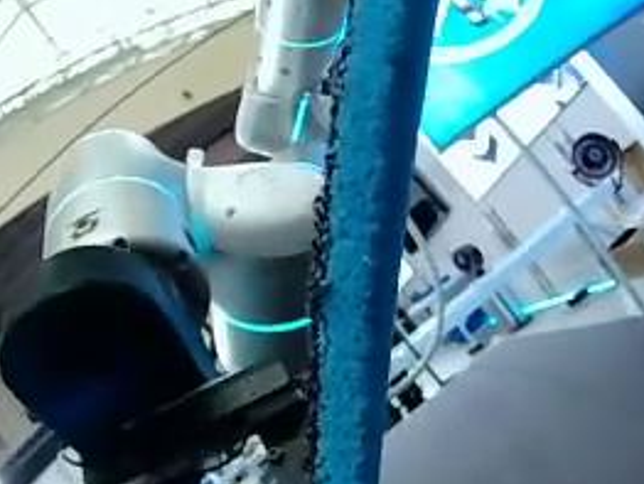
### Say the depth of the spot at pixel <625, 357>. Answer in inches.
~16.6 in

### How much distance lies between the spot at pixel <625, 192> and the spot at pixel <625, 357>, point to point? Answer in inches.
~93.6 in

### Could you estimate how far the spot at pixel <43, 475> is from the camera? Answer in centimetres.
~538.7 cm

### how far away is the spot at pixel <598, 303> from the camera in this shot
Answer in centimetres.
~329.4 cm

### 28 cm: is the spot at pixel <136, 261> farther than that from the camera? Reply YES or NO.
NO

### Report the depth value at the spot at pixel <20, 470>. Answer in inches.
~210.7 in

